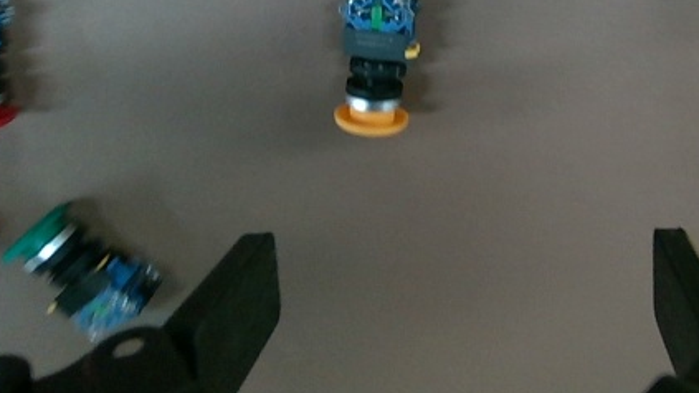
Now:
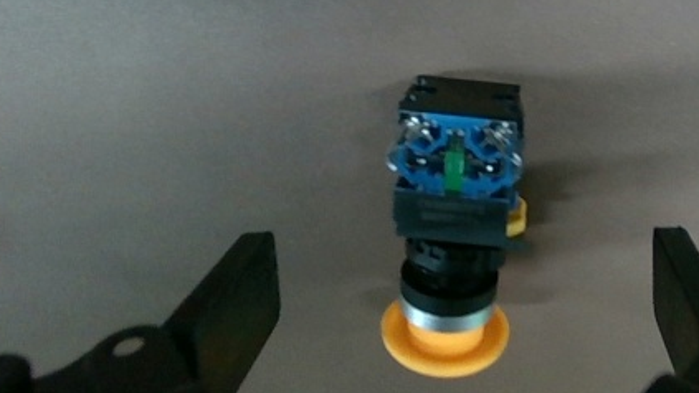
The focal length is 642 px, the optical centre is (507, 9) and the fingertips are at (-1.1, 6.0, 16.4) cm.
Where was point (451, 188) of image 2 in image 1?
[374, 28]
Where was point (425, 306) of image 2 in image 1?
[359, 95]
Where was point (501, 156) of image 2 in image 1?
[402, 9]
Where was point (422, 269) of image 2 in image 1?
[358, 75]
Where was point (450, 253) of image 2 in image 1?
[373, 66]
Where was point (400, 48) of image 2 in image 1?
out of view
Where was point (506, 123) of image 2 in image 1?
out of view
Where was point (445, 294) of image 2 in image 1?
[371, 90]
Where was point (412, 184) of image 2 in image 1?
[353, 25]
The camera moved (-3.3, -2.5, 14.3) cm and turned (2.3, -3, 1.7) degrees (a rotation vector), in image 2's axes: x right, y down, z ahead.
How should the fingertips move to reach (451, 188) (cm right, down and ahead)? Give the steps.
Same point in image 1: (374, 28)
Lens distortion: small
Without the rotation = (374, 28) rotated by (-2.3, 3, -1.7) degrees = (409, 57)
Parallax in y = 57 - 188 = -131 px
Pixels from centre = 57 - 9 = 48 px
Depth = (focal length * move down - pixels from centre * move ahead) / parallax = (642 * (-2.5) - 48 * 14.3) / (-131) = (-1605 - 686.4) / (-131) = -2291.4 / (-131) = 17.5 cm
Right of the camera = (x - centre x) * depth / focal length = (451 - 507) * 17.5 / 642 = -1.5 cm
Down from the camera = (y - centre y) * depth / focal length = (188 - 9) * 17.5 / 642 = 4.9 cm
Offset = (right, down, depth) - fingertips = (-1.5, 4.9, 17.5) - (-1.1, 6.0, 16.4) = (-0.4, -1.1, 1.1) cm
Is that point where the fingertips would close? maybe
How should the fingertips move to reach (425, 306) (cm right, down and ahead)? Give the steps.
Same point in image 1: (359, 95)
Lens distortion: small
Without the rotation = (359, 95) rotated by (-2.3, 3, -1.7) degrees = (396, 124)
Parallax in y = 124 - 306 = -182 px
Pixels from centre = 124 - 9 = 115 px
Depth = (focal length * move down - pixels from centre * move ahead) / parallax = (642 * (-2.5) - 115 * 14.3) / (-182) = (-1605 - 1644.5) / (-182) = -3249.5 / (-182) = 17.9 cm
Right of the camera = (x - centre x) * depth / focal length = (425 - 507) * 17.9 / 642 = -2.3 cm
Down from the camera = (y - centre y) * depth / focal length = (306 - 9) * 17.9 / 642 = 8.3 cm
Offset = (right, down, depth) - fingertips = (-2.3, 8.3, 17.9) - (-1.1, 6.0, 16.4) = (-1.2, 2.3, 1.5) cm
Is that point where the fingertips would close? no
